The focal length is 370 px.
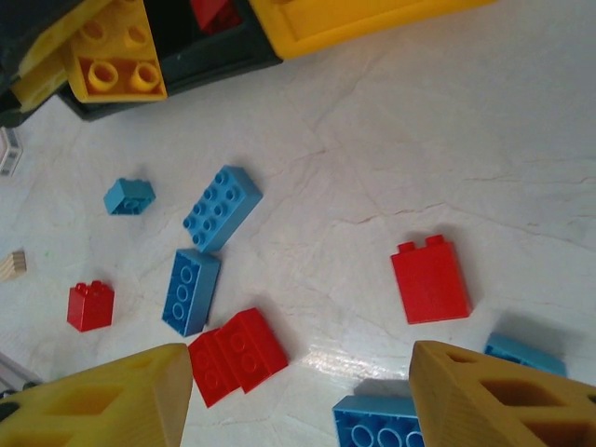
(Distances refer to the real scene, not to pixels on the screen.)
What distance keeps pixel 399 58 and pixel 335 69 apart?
0.04 meters

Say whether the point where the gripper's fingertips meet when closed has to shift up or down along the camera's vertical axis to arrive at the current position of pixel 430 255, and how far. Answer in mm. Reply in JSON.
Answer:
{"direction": "up", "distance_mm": 19}

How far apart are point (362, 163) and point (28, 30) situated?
0.562 ft

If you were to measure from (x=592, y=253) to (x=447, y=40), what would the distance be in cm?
12.8

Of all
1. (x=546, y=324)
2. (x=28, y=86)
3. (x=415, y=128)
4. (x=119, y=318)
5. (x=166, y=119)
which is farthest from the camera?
(x=119, y=318)

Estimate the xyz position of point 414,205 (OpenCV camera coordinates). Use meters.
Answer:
(0.069, -0.011, 0.207)

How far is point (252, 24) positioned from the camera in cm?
21.0

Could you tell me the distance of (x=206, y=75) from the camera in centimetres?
25.6

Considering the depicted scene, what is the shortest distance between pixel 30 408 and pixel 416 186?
7.55 inches

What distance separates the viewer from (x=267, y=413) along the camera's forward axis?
271mm

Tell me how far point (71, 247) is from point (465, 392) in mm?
480

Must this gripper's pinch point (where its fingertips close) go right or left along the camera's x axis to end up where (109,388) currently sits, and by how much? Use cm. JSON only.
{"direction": "left", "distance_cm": 3.7}

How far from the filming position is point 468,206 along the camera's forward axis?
191 millimetres

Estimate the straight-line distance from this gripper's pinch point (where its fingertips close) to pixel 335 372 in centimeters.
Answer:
16.0

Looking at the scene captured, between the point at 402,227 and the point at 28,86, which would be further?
the point at 402,227

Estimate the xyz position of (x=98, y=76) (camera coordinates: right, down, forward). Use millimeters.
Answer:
(-72, -54, 133)

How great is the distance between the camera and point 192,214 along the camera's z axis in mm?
287

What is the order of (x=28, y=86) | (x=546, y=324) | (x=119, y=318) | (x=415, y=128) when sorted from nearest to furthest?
(x=28, y=86), (x=546, y=324), (x=415, y=128), (x=119, y=318)

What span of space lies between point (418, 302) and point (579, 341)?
0.234 feet

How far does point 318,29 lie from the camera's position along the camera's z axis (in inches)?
7.84

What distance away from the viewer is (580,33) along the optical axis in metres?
0.16

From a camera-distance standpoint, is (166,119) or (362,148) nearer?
(362,148)

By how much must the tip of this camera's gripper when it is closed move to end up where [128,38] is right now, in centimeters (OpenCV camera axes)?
(-6.4, -10.5, 4.3)

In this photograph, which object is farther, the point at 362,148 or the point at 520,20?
the point at 362,148

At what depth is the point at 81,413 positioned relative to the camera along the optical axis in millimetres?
71

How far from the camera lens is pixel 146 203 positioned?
1.133 feet

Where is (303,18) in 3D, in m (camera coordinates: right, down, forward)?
(0.005, -0.112, 0.198)
